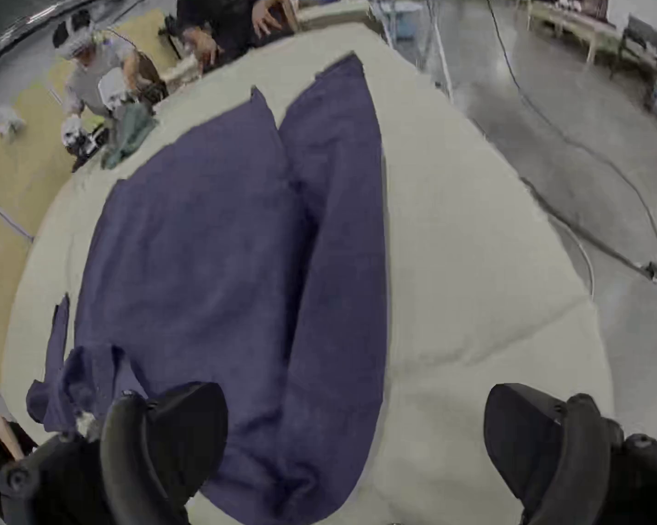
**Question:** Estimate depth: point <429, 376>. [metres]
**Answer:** Approximately 0.148 m.

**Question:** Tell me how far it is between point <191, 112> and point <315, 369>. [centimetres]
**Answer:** Approximately 66.4 cm.

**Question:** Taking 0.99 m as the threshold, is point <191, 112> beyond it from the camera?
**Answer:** No.

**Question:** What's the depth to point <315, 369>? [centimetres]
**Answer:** Approximately 17.1 cm.

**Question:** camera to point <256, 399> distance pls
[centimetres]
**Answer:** Approximately 17.2 cm.

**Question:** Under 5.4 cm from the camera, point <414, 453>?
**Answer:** No.

